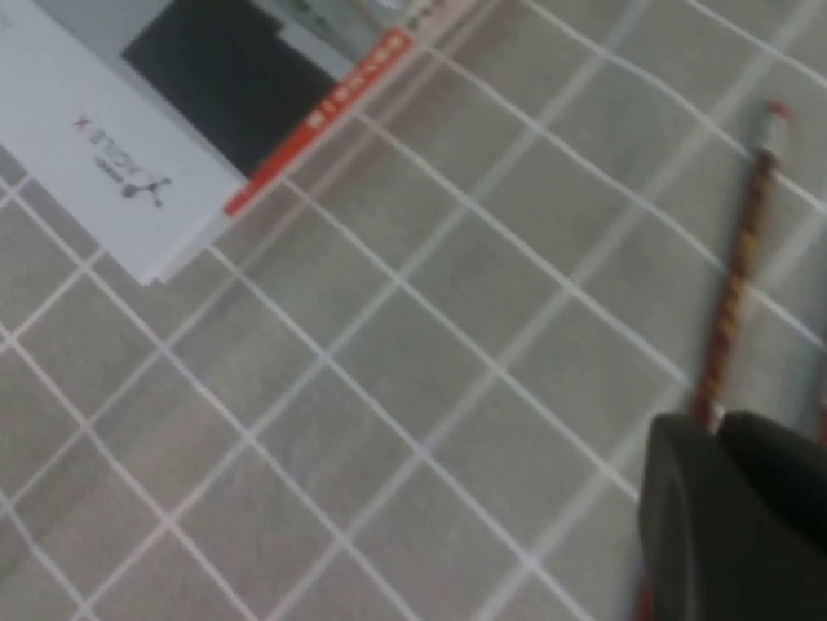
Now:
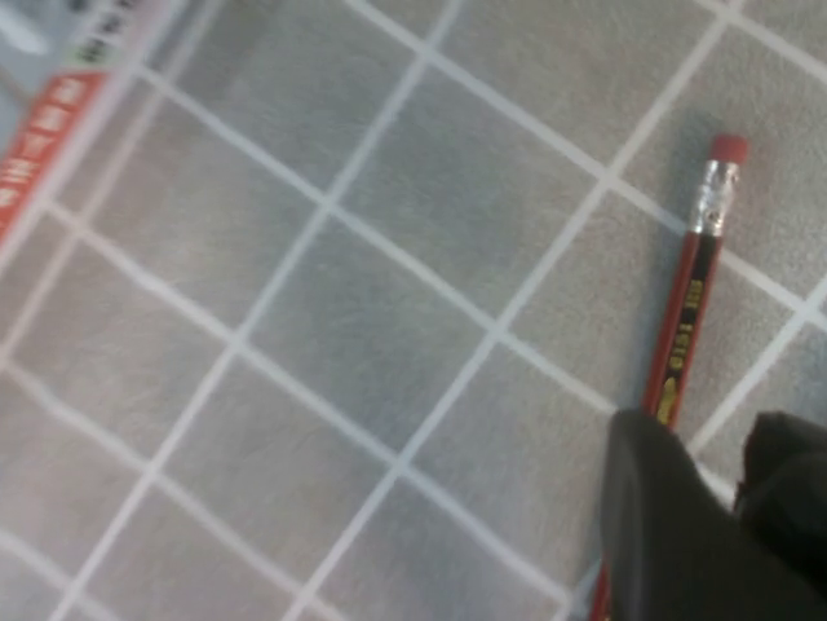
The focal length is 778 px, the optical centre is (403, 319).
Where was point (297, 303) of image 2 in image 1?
[506, 177]
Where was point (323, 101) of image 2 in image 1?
[539, 72]
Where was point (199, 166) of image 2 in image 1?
[456, 98]
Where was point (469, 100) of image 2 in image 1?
[628, 79]
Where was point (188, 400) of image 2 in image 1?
[422, 229]
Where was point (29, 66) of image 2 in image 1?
[383, 18]
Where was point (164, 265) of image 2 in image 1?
[422, 150]
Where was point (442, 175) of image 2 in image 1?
[608, 115]
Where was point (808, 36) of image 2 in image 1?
out of view
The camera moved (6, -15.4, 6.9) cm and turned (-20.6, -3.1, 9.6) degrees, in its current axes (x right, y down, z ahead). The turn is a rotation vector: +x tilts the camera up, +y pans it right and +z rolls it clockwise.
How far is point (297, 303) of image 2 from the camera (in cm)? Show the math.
Same point in image 1: (506, 177)
Lens distortion: small
With the camera's turn undone = (506, 177) rotated by (20.6, 3.1, -9.6) degrees = (513, -172)
Shift in y = -172 - 303 = -475 px
Pixels from centre = -172 - 319 = -491 px
Depth = (focal length * move down - pixels from centre * move ahead) / shift = (778 * (-15.4) - (-491) * 6.9) / (-475) = (-11981.2 - (-3387.9)) / (-475) = -8593.3 / (-475) = 18.1 cm
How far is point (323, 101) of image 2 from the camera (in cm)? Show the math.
Same point in image 1: (539, 72)
Lens distortion: small
With the camera's turn undone = (539, 72) rotated by (20.6, 3.1, -9.6) degrees = (538, -328)
Shift in y = -328 - 101 = -429 px
Pixels from centre = -328 - 319 = -647 px
Depth = (focal length * move down - pixels from centre * move ahead) / shift = (778 * (-15.4) - (-647) * 6.9) / (-429) = (-11981.2 - (-4464.3)) / (-429) = -7516.9 / (-429) = 17.5 cm
